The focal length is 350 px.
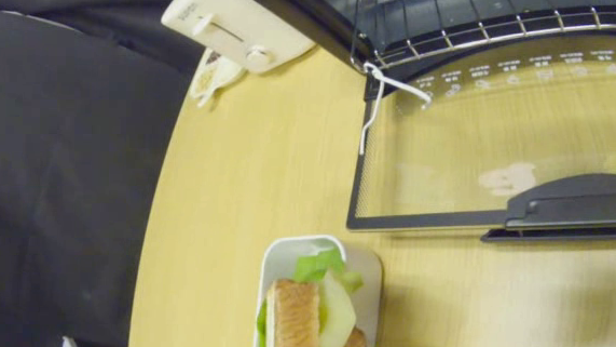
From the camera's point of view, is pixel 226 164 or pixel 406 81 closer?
pixel 406 81

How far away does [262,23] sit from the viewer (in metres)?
0.305

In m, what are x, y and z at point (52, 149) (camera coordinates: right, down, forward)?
(-0.589, -0.100, 0.671)

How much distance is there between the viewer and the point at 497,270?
0.155m

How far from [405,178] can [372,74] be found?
0.281 feet

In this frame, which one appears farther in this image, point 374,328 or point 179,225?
point 179,225

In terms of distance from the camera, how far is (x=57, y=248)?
0.665m

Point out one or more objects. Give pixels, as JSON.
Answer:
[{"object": "wire rack", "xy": [526, 29]}]

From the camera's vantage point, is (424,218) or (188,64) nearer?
(424,218)

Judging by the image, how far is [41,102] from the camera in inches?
25.67

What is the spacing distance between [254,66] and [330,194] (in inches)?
8.03

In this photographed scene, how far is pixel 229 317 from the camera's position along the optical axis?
292mm

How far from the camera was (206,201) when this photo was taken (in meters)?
0.393

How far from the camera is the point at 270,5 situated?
195 millimetres

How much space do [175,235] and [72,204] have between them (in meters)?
0.471

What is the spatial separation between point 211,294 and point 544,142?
0.321 meters

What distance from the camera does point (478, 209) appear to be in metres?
0.176

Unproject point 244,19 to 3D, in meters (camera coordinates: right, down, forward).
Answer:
(-0.057, -0.168, 0.299)
